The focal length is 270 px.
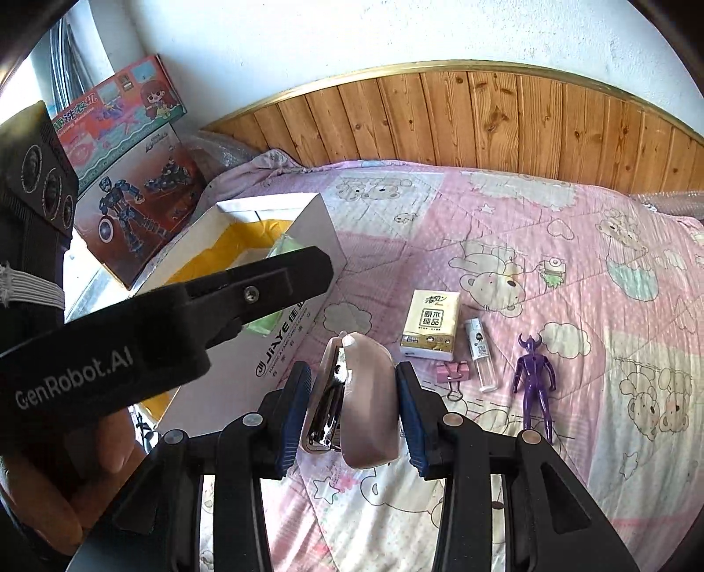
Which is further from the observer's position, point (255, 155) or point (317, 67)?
point (255, 155)

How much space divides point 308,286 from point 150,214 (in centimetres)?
83.6

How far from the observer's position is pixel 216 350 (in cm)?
20.7

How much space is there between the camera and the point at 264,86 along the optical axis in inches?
19.68

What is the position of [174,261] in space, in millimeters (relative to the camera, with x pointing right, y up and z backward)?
(-275, 58, -354)

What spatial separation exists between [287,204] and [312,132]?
37.5 cm

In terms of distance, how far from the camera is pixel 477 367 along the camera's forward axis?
243 millimetres

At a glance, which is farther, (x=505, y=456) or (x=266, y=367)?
(x=266, y=367)

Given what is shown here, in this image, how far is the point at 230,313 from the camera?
72 mm

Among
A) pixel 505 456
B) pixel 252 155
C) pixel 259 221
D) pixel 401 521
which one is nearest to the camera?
pixel 505 456

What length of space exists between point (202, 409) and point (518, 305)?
345mm

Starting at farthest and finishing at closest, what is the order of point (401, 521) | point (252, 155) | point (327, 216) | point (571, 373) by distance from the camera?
1. point (252, 155)
2. point (327, 216)
3. point (571, 373)
4. point (401, 521)

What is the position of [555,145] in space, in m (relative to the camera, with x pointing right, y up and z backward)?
(0.391, 0.293, -0.346)

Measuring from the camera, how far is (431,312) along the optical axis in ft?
0.896

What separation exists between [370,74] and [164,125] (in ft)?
2.151

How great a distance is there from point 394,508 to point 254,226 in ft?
1.385

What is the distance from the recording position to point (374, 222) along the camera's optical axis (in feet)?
1.435

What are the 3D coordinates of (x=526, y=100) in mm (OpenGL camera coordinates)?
(315, 357, -312)

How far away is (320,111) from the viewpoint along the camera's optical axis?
0.518 m

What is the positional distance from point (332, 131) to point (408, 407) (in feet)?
2.100

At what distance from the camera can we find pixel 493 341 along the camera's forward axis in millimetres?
256

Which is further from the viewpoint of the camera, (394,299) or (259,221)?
(259,221)

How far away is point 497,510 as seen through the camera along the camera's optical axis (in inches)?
6.04
